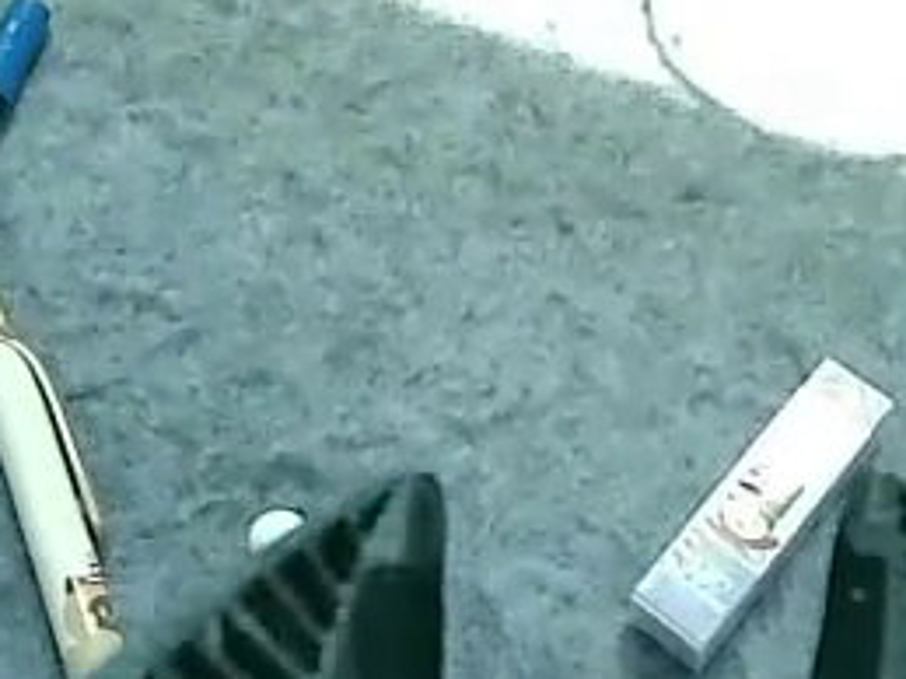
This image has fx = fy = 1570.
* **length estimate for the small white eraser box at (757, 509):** 6.3 centimetres.
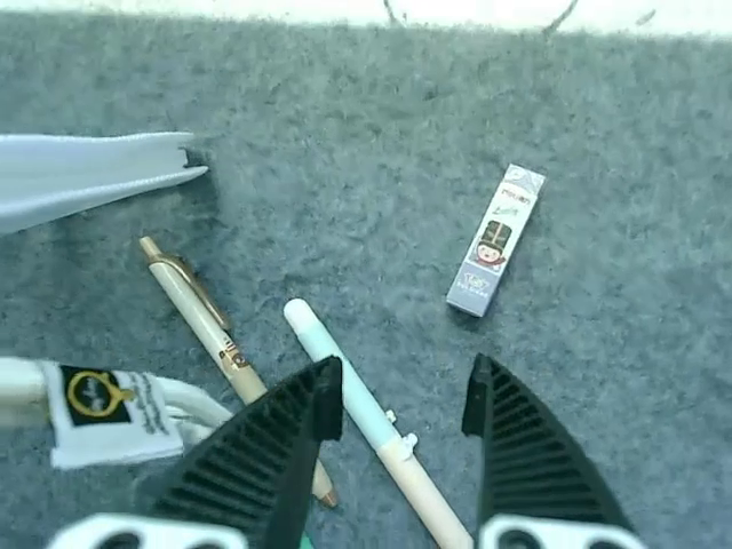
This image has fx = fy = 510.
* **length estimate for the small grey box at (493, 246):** 6.1 centimetres.
